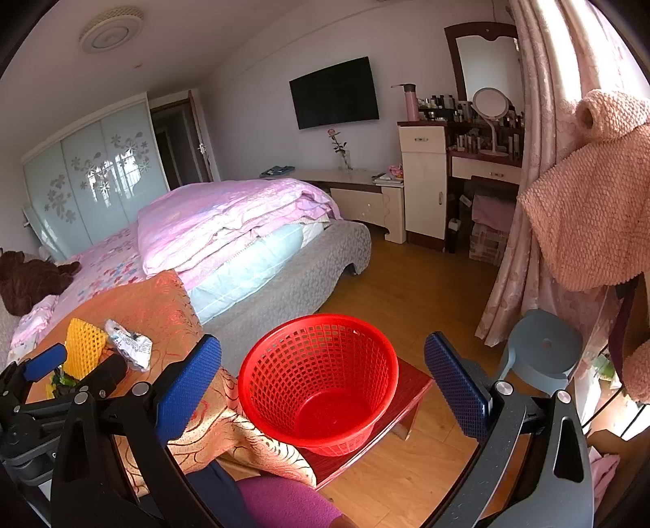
1. The spot at pixel (237,175) and the spot at pixel (505,221): which of them is farther from the lens?
Farther: the spot at pixel (237,175)
2. The spot at pixel (262,113) and the spot at pixel (529,217): which of them is farther from the lens?
Farther: the spot at pixel (262,113)
3. The spot at pixel (207,144) and the spot at pixel (125,148): which of them is farther from the lens?
Farther: the spot at pixel (207,144)
4. Find the depth of the spot at pixel (271,201). Use centimeters. No need to be exact.
Looks like 101 cm.
